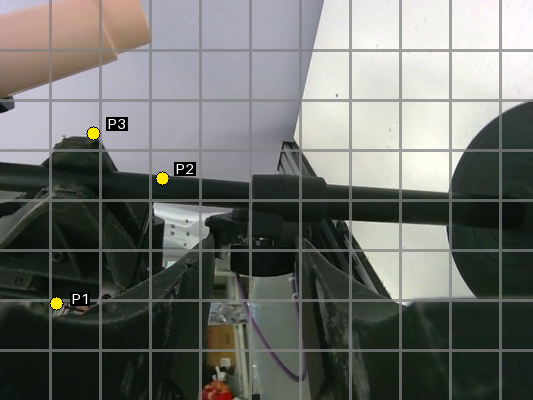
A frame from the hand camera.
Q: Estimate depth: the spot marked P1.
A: 18.8 cm.
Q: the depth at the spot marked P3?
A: 65.0 cm.
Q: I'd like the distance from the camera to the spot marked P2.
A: 13.9 cm.
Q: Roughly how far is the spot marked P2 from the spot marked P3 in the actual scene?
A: 60.9 cm.
